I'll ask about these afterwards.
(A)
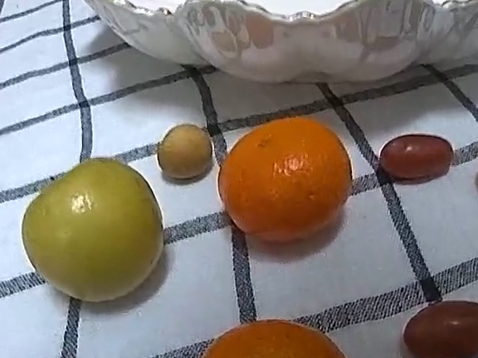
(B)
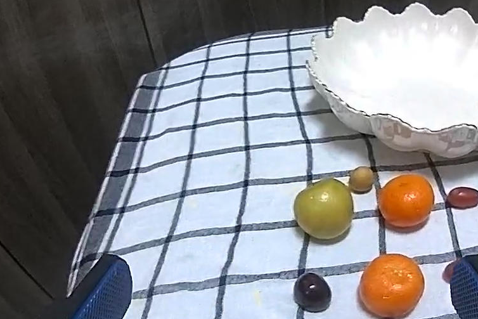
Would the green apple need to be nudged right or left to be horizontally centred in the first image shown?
right
